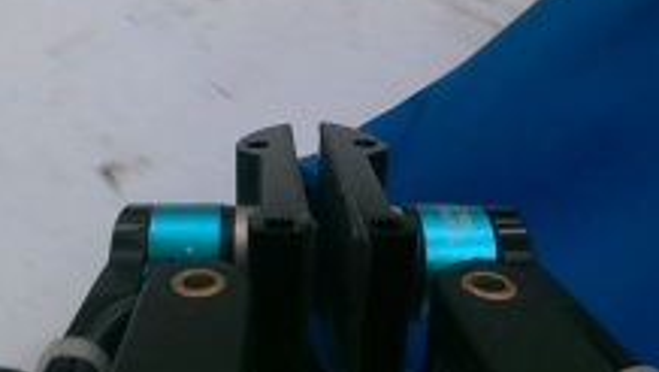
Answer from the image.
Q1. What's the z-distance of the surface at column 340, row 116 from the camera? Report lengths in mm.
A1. approx. 190 mm

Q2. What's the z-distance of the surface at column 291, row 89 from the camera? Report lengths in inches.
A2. approx. 7.6 in

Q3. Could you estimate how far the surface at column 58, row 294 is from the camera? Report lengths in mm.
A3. approx. 149 mm

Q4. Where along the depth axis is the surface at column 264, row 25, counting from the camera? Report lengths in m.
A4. approx. 0.207 m

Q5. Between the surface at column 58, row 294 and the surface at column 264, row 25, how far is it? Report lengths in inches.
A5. approx. 4.1 in

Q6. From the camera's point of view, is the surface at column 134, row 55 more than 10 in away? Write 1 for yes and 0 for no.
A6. 0

